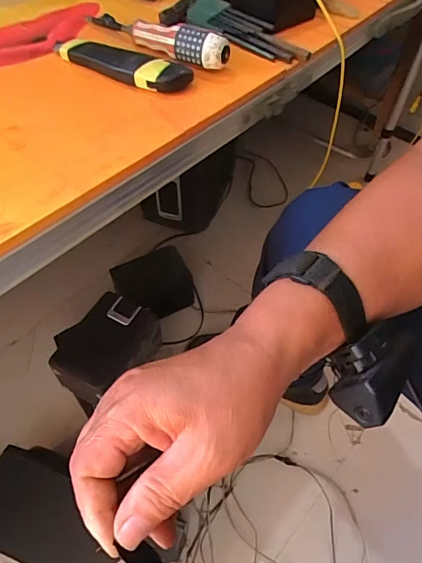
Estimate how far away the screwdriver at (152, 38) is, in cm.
43.5
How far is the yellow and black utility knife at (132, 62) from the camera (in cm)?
41.1
